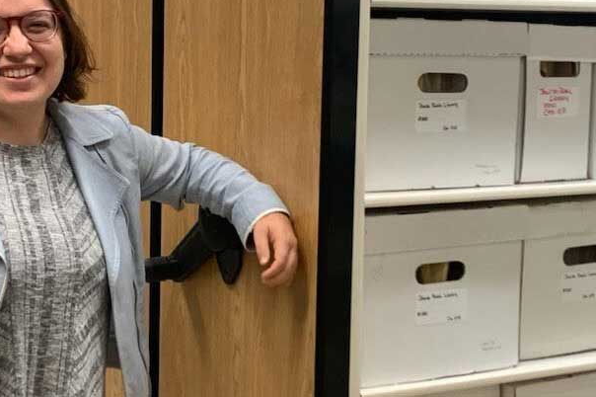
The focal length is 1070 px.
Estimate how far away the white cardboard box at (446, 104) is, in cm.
194.0
